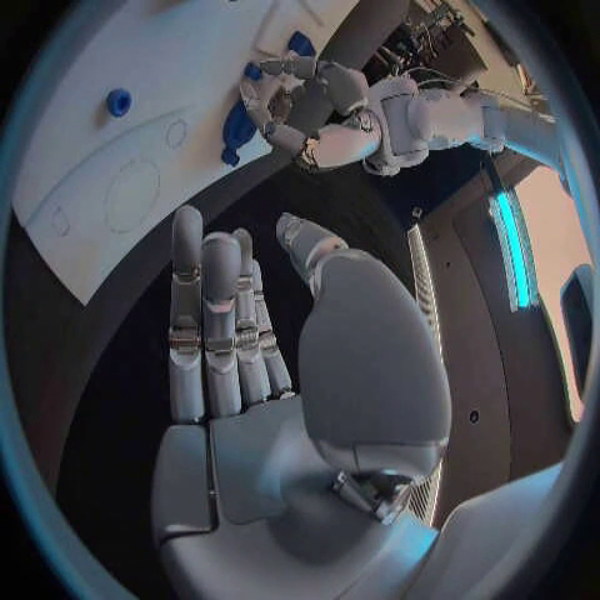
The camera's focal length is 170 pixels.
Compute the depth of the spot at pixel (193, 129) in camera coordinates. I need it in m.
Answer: around 0.111 m
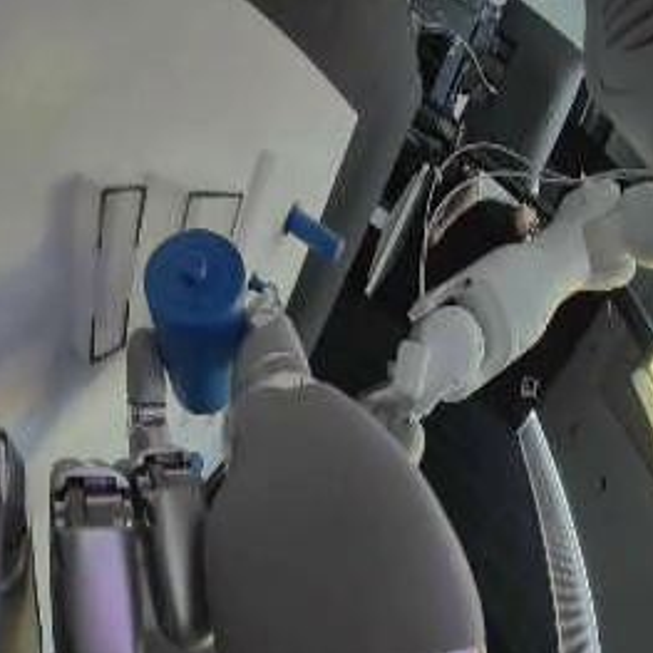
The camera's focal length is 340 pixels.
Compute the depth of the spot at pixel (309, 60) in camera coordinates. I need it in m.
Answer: around 0.185 m
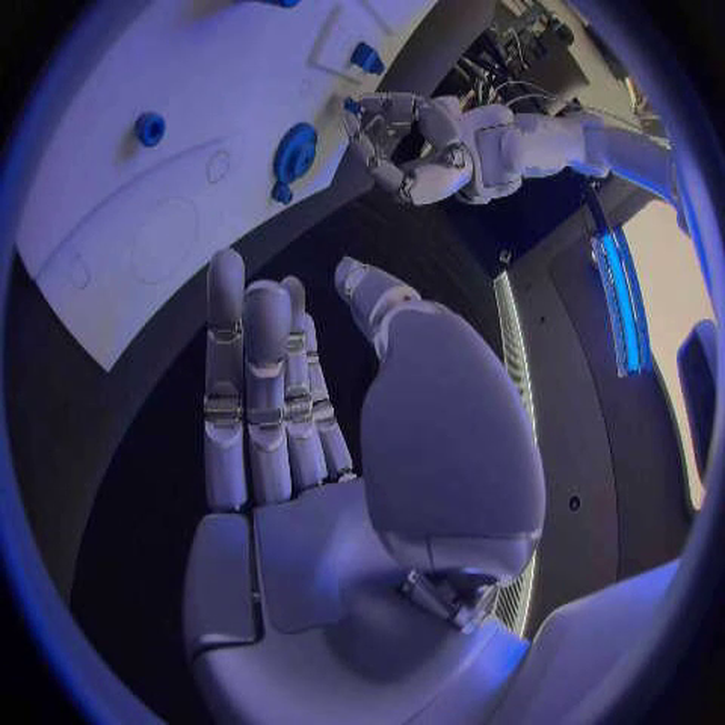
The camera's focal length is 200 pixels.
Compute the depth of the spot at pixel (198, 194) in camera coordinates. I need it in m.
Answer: around 0.103 m
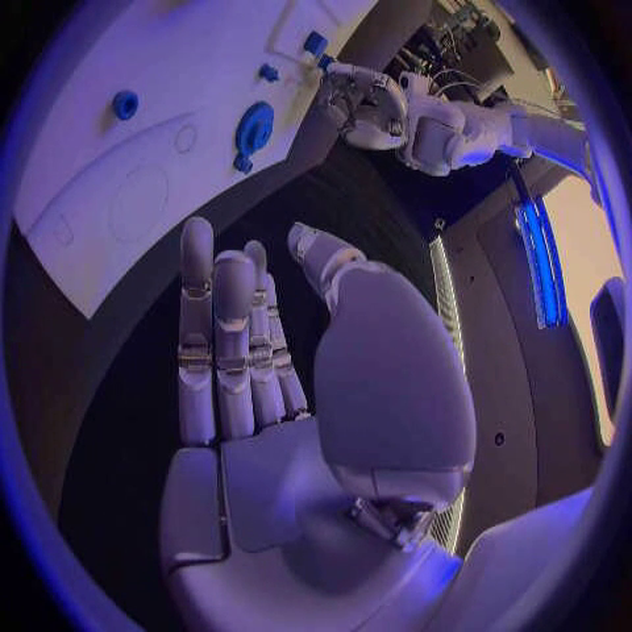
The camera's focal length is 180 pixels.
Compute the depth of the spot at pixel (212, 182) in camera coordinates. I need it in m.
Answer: around 0.165 m
